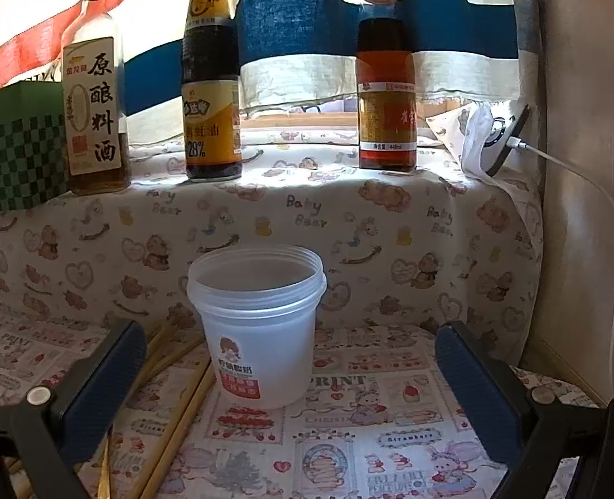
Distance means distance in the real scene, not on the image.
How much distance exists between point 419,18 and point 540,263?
27.4cm

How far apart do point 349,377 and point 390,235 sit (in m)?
0.13

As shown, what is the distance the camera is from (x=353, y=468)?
0.18m

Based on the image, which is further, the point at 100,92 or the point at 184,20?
the point at 184,20

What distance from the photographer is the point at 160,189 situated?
29.5cm

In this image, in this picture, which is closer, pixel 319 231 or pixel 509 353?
pixel 319 231

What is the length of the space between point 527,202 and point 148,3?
0.45 m

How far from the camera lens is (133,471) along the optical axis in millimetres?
164

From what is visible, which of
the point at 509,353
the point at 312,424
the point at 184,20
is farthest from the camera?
the point at 509,353

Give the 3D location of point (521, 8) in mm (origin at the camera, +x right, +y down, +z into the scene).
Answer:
(221, -234, 228)

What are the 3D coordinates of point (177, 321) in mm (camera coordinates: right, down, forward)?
(-133, 76, 330)

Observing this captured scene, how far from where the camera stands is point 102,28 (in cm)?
24.3

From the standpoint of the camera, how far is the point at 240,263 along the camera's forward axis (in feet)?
0.89

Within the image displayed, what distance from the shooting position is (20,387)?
209mm

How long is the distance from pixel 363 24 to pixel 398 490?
392mm

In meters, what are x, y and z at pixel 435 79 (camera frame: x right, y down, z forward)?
(0.130, -0.166, 0.291)

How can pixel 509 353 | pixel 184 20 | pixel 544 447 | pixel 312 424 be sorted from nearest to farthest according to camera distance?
pixel 544 447, pixel 312 424, pixel 184 20, pixel 509 353

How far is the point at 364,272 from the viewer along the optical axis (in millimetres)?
321

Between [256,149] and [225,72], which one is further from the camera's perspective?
[256,149]

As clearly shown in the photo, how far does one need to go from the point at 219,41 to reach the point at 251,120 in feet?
0.46

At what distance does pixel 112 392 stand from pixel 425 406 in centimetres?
22.3

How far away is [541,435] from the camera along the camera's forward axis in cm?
5.1

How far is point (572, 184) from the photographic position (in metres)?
0.24
